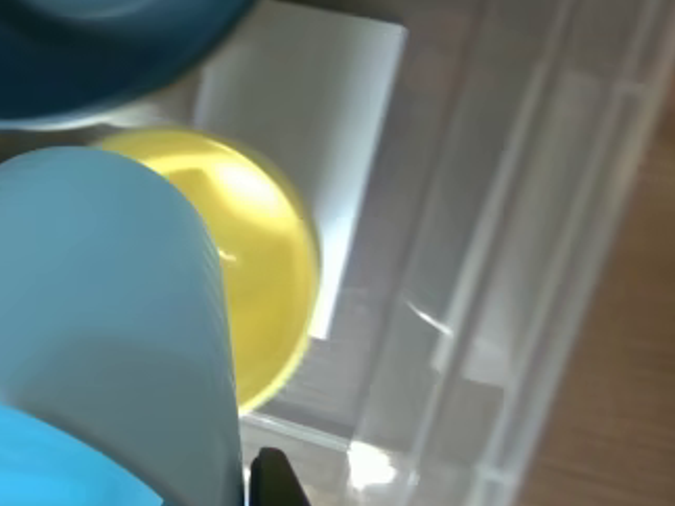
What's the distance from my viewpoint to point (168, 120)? approx. 265 millimetres
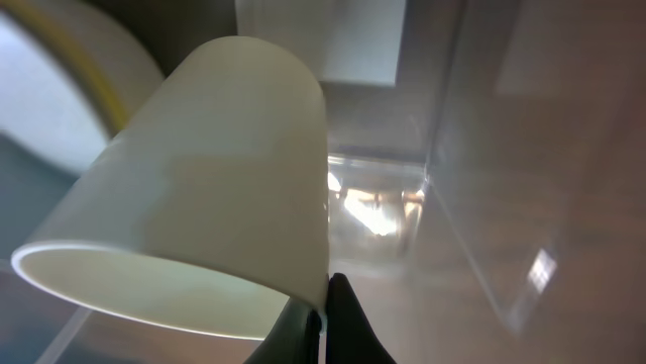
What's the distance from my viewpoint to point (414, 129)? approx. 156 millimetres
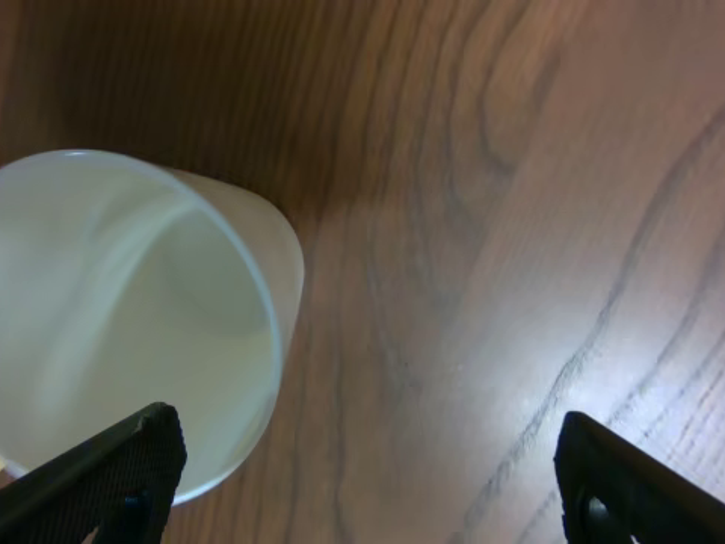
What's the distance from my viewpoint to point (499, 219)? approx. 171 millimetres
